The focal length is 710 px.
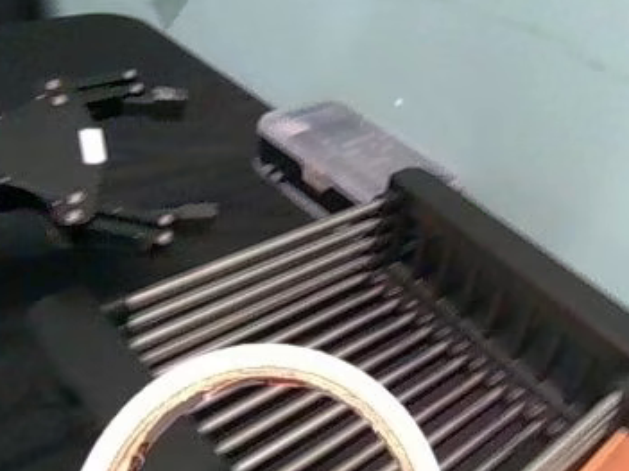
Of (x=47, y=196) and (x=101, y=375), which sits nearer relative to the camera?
(x=101, y=375)

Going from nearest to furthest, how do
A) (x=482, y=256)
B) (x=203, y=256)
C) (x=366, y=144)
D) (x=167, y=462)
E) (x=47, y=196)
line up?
(x=167, y=462)
(x=47, y=196)
(x=482, y=256)
(x=203, y=256)
(x=366, y=144)

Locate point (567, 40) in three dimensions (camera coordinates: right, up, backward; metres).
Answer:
(0.168, 0.130, -0.460)

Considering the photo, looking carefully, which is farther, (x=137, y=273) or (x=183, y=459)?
(x=137, y=273)

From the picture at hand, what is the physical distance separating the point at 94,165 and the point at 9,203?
0.141ft

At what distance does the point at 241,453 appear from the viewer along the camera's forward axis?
1.268ft

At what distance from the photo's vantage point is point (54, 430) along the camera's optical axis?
0.395m

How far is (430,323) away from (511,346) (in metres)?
0.061

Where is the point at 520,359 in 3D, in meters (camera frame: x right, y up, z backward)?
(0.132, -0.079, -0.436)

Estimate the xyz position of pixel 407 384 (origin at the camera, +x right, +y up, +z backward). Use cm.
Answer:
(5.9, -9.4, -43.6)

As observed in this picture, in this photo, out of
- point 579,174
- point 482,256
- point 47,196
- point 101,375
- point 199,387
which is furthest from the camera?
point 579,174

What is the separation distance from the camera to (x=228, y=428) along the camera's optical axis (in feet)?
1.304

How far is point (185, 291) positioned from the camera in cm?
39.5

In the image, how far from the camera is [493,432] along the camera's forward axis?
0.401 metres

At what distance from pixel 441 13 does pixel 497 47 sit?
0.187 feet

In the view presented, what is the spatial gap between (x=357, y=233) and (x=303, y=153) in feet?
0.418

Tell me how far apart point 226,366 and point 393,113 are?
0.450 m

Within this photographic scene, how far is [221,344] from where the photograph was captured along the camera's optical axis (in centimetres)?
43.8

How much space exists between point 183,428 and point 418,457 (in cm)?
14.5

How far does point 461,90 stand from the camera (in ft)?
1.786

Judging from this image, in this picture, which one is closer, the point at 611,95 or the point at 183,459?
the point at 183,459

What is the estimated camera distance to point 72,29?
833 mm

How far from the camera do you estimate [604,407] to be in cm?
33.7
